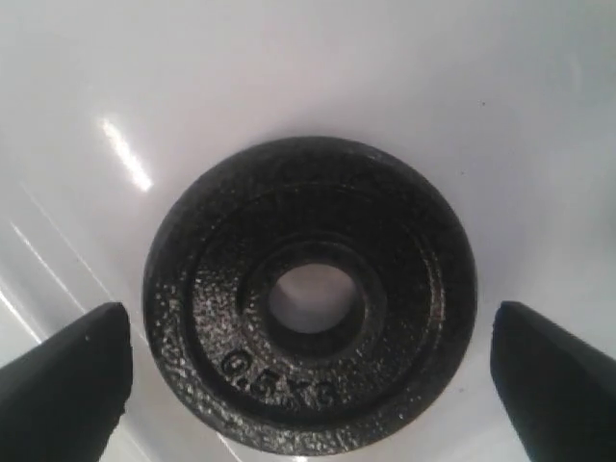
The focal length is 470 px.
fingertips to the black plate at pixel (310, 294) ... 25 mm.
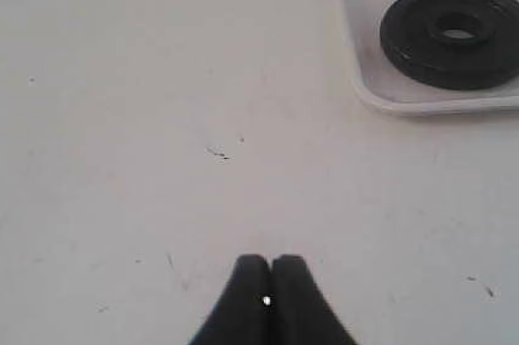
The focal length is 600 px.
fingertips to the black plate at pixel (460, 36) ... 299 mm.
